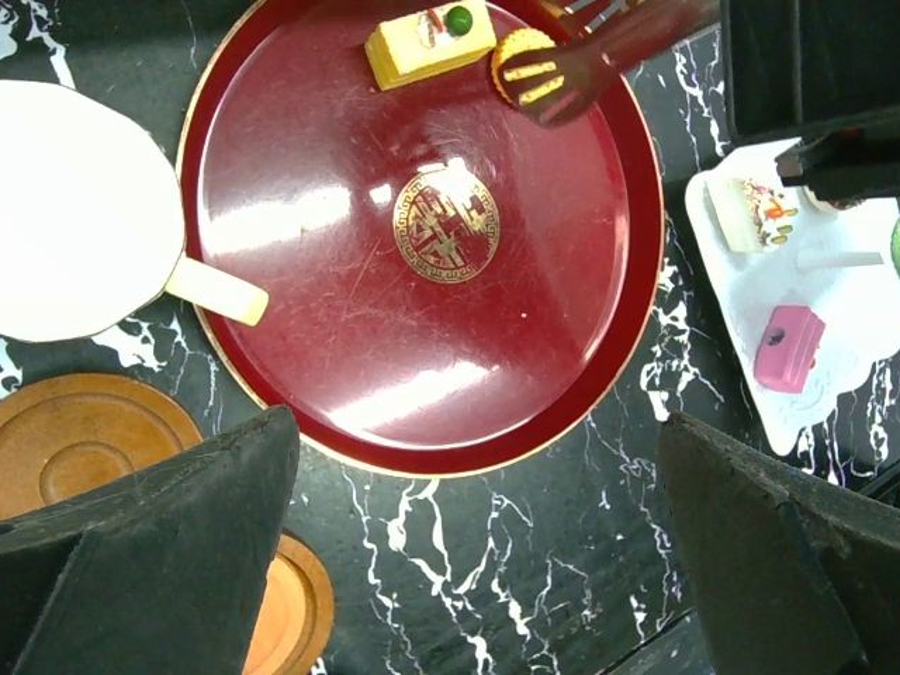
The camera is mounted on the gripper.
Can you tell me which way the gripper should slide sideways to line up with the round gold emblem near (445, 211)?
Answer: left
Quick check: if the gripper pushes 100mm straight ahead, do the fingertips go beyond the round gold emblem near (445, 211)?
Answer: No.
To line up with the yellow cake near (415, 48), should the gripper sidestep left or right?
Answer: left
